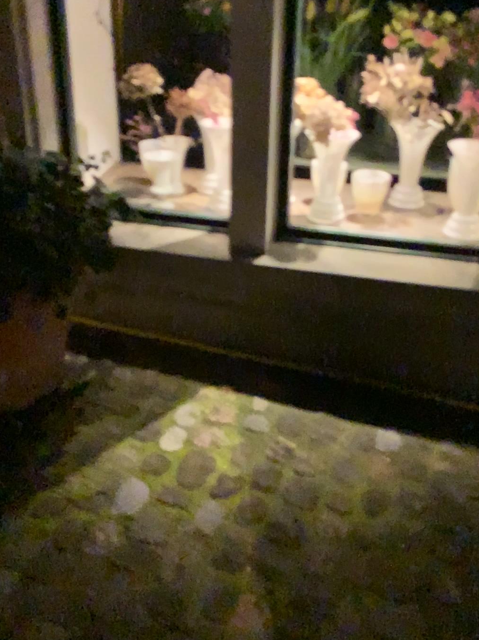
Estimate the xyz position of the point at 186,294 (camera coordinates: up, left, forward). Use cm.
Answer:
(8, 17, 242)

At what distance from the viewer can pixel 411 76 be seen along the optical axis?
2.63 m

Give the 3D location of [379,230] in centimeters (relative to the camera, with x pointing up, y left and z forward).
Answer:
(30, -46, 245)

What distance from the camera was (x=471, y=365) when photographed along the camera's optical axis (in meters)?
2.28

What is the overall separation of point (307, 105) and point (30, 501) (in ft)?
4.59

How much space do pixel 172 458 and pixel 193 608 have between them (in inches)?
19.0

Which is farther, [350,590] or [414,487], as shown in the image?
[414,487]

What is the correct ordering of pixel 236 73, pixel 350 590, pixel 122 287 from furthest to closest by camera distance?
pixel 122 287, pixel 236 73, pixel 350 590

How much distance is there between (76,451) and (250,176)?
3.10 ft

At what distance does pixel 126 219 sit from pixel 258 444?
0.76 m

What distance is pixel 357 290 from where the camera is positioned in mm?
2243

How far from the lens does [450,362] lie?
90.2 inches

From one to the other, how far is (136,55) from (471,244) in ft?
4.92

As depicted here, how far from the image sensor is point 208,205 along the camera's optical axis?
2.91 m

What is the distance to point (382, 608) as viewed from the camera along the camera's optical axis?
64.2 inches

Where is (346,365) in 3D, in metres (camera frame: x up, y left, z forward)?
(-0.15, -0.35, 2.39)

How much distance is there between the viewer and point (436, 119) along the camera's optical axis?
8.59ft

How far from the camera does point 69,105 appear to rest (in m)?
2.43

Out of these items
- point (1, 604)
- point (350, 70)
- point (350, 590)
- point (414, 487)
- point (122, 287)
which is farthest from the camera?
point (350, 70)

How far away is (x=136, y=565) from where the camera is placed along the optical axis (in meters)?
1.69

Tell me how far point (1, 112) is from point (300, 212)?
3.22ft

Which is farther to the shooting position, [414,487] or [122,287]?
[122,287]
